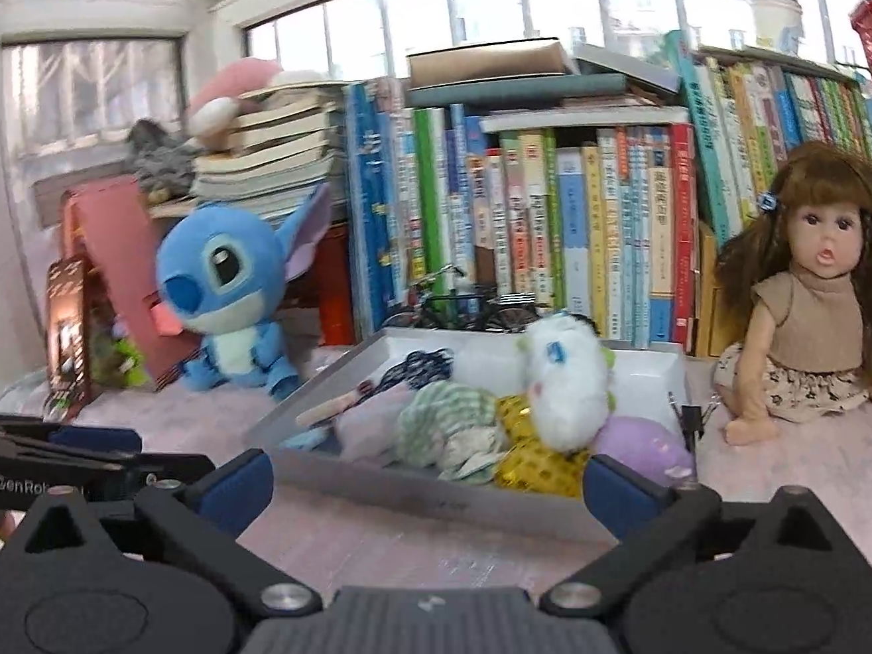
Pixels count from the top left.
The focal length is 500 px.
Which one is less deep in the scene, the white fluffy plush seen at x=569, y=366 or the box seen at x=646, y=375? white fluffy plush
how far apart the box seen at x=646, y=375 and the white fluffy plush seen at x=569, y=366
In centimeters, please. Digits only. 19.5
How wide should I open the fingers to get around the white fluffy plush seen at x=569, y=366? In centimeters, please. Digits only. 4.5
